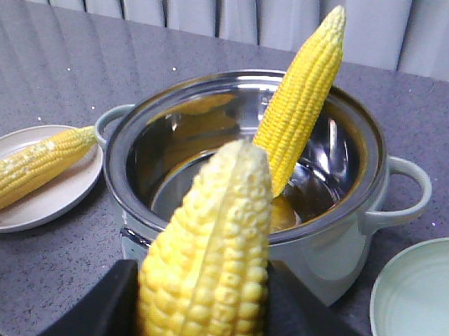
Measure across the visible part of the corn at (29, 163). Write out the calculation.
True size ≈ 4.9 cm
Opposite edges: (22, 150), (41, 185)
Size in pixels = √((41 − 22)² + (185 − 150)²) = 40 px
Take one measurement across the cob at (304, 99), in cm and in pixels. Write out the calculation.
True size ≈ 4.3 cm
Opposite edges: (278, 88), (321, 107)
Size in pixels = √((321 − 278)² + (107 − 88)²) = 47 px
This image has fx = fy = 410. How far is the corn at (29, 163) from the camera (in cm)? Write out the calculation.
Depth = focal length × true size ÷ size in pixels = 410 × 4.9 ÷ 40 = 50.2 cm
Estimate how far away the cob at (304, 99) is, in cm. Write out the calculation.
Depth = focal length × true size ÷ size in pixels = 410 × 4.3 ÷ 47 = 37.5 cm
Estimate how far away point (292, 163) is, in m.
0.383
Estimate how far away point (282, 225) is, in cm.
41.2
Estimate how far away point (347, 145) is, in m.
0.382
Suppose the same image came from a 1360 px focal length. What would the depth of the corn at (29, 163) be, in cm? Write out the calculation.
Depth = focal length × true size ÷ size in pixels = 1360 × 4.9 ÷ 40 = 166.6 cm
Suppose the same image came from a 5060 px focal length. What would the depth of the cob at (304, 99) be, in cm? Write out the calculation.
Depth = focal length × true size ÷ size in pixels = 5060 × 4.3 ÷ 47 = 462.9 cm
